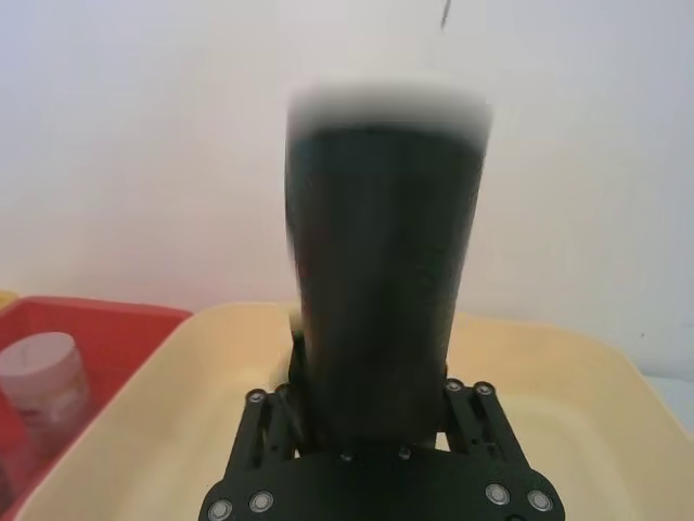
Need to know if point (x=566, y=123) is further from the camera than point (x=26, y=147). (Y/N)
N
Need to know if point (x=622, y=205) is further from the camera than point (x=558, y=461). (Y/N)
Y
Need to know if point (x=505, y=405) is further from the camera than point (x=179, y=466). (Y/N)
Y
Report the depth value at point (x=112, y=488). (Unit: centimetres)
26.3 cm
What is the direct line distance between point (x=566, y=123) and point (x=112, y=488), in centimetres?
43.8 cm
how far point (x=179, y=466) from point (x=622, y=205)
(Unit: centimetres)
43.7 cm
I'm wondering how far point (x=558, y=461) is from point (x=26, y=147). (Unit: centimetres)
57.0 cm
